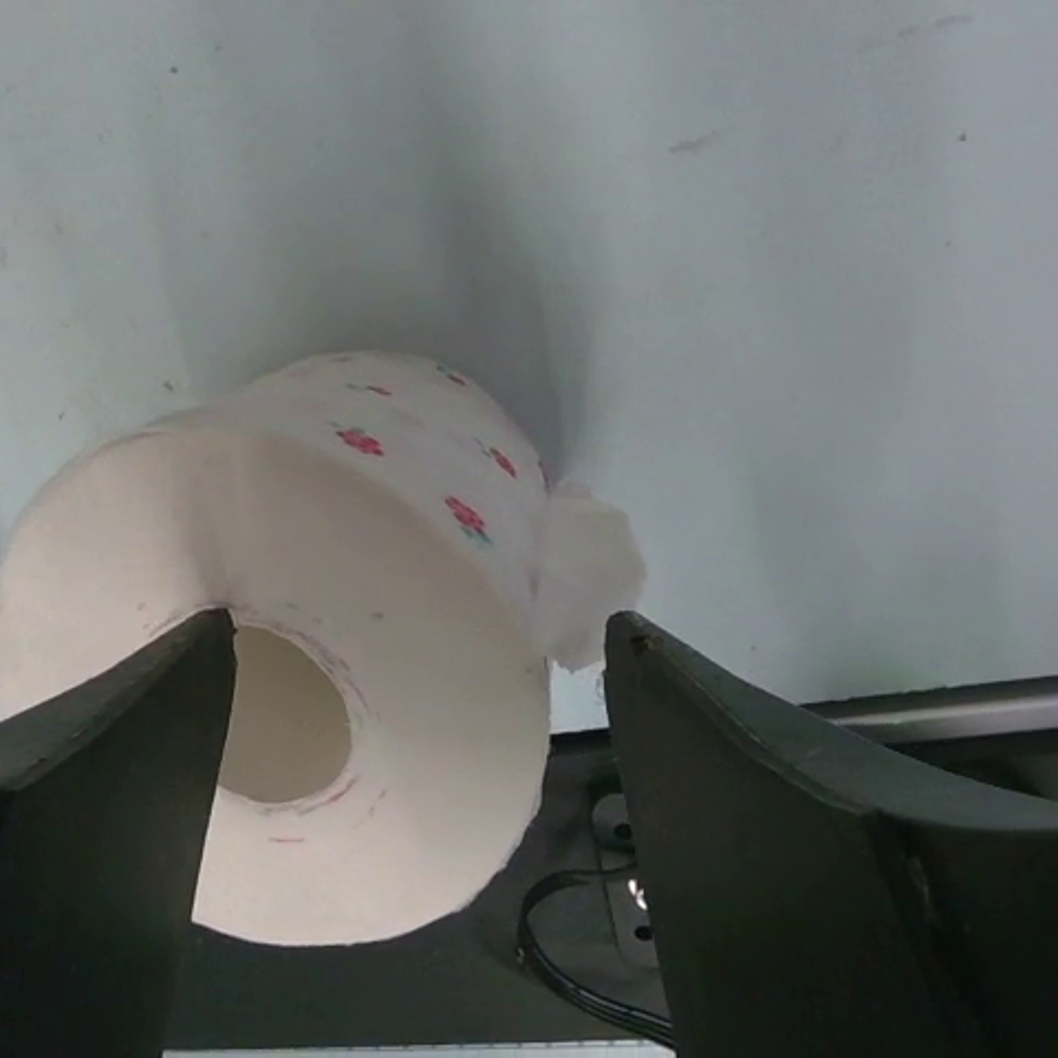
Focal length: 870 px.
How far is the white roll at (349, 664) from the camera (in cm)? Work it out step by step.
Actual size ~ 10.0 cm
Edge pixels: (104, 447), (526, 822)
Size in pixels = sqrt((526 - 104)**2 + (822 - 447)**2) = 565 px
Distance = focal length * actual size / size in pixels = 870 * 10.0 / 565 = 15.4 cm
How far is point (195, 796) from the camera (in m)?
0.12
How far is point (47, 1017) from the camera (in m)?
0.08
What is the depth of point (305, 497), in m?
0.14
